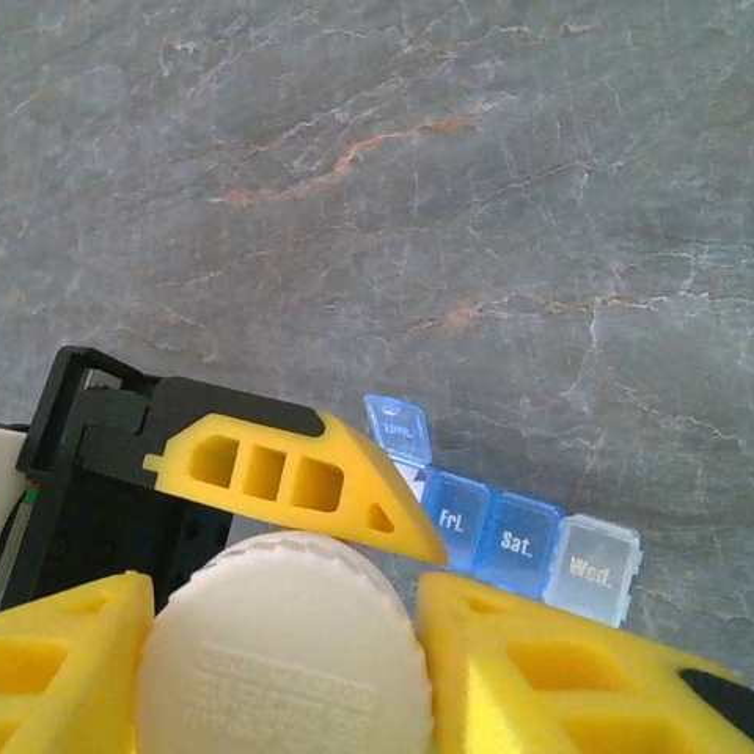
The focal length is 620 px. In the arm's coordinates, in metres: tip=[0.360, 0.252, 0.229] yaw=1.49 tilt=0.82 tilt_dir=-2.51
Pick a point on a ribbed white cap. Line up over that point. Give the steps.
Ribbed white cap: at (281, 671)
Going straight down, the gripper lands at: (290, 602)
Gap right in the image ~ 0.006 m
Gap up in the image ~ -0.005 m
Image right, in the arm's axes = (cos(yaw), sin(yaw)) = (cos(1.49), sin(1.49)) = (0.081, 0.997)
Image up, in the arm's axes = (-sin(yaw), cos(yaw)) = (-0.997, 0.081)
Move = gap right * image right + gap up * image up = 0.006 * (0.081, 0.997) + (-0.005) * (-0.997, 0.081) = (0.005, 0.006) m
New position = tip + move = (0.360, 0.252) + (0.005, 0.006) = (0.365, 0.258) m
Distance to move = sqrt(0.005**2 + 0.006**2) = 0.008 m
Lined up before the move (within 0.02 m)? 0.008 < 0.02, so yes
